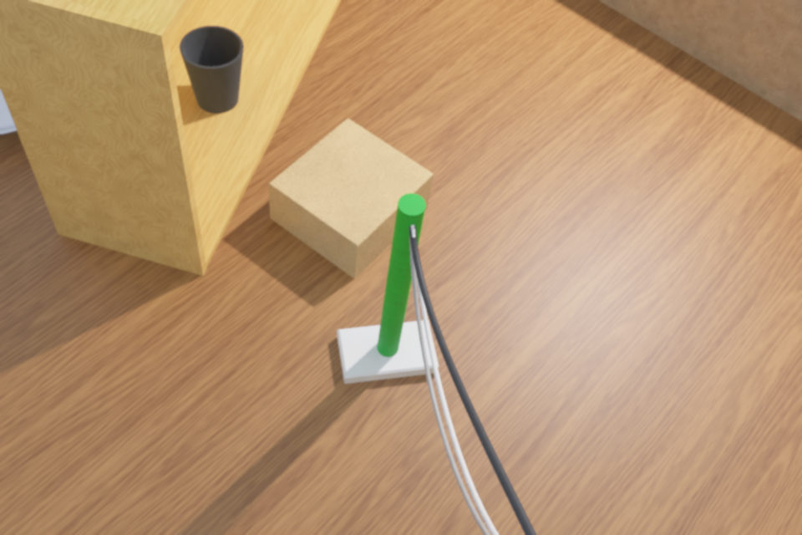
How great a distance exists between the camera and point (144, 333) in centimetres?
81.9

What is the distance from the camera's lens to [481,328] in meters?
0.858

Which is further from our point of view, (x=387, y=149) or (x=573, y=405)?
(x=387, y=149)

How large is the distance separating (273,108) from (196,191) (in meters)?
0.148

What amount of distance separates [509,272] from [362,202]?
174 millimetres

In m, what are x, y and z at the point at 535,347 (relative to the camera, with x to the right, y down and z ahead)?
(0.135, 0.080, 0.852)

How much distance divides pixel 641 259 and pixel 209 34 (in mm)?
537

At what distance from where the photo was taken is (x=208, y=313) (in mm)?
838

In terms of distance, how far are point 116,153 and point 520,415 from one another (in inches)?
17.23

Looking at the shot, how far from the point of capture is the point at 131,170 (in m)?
0.750

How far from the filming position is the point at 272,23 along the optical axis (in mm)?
1071

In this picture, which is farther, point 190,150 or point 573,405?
point 190,150

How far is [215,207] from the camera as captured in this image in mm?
900

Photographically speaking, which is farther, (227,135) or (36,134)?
(227,135)

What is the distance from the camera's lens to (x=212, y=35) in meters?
0.950

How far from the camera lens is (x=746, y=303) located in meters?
0.907

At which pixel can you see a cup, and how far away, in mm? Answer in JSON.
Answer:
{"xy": [217, 80], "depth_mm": 925}

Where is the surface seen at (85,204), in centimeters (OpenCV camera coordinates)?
(-30.2, -6.0, 81.4)
